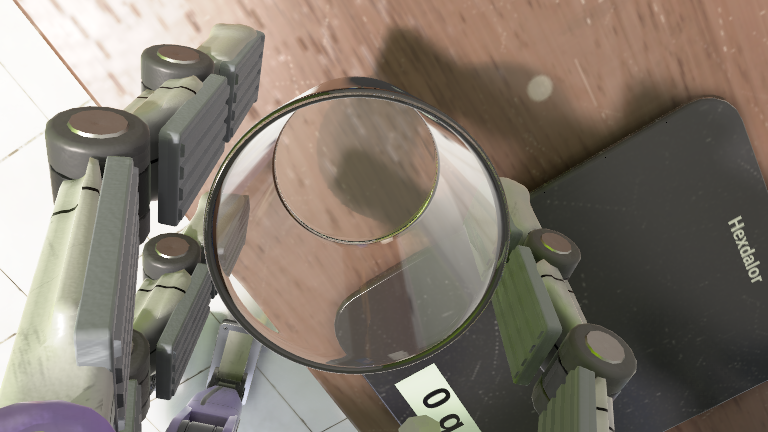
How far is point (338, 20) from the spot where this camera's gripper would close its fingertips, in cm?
11.6

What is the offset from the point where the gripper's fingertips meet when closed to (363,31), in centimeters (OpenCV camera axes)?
(-0.4, -8.0, 8.1)

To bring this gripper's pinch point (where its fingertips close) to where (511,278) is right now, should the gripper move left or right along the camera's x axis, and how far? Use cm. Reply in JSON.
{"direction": "right", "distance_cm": 3.8}

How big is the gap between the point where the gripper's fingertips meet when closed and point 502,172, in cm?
12.6

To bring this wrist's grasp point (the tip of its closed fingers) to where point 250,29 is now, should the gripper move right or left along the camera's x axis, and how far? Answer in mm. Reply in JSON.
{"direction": "left", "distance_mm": 30}

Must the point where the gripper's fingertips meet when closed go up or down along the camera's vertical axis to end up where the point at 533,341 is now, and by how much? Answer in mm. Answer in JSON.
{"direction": "down", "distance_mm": 31}

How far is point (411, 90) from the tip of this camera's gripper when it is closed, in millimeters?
108

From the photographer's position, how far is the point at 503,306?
140mm

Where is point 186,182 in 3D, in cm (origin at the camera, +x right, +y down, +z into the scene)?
(-3.7, -0.6, 9.7)

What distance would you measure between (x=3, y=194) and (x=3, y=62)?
26.0 centimetres

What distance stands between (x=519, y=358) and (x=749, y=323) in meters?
0.23

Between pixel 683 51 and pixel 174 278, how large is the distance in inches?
9.54

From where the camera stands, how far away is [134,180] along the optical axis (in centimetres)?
7.9

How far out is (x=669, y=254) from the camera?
262 mm

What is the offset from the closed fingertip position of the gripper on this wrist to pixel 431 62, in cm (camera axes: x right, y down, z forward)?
(2.7, -6.8, 8.8)

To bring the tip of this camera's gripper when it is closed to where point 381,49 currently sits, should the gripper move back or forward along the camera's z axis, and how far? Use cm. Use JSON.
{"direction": "forward", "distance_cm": 8.4}

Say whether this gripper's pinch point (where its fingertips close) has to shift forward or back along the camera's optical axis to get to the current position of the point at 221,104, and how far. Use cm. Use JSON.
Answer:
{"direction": "back", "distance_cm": 4.4}

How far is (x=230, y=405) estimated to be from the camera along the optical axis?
3.037ft

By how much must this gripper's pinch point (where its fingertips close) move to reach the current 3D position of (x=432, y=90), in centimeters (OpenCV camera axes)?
(2.8, -5.6, 9.2)

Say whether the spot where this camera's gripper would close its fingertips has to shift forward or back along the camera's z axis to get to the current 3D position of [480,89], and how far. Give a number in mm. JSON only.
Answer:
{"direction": "forward", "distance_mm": 93}
